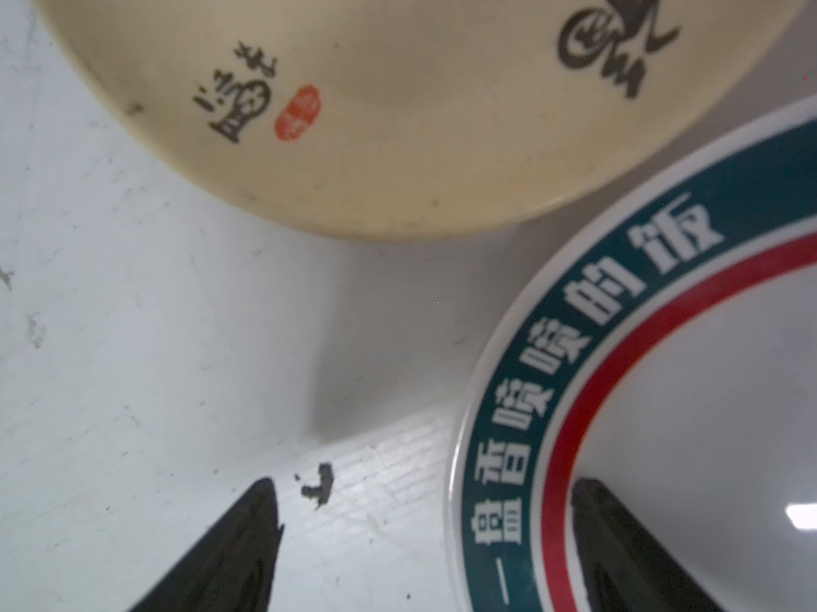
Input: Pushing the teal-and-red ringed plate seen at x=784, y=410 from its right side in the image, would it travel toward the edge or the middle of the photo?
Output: The middle
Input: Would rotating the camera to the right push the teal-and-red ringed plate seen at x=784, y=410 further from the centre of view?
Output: No
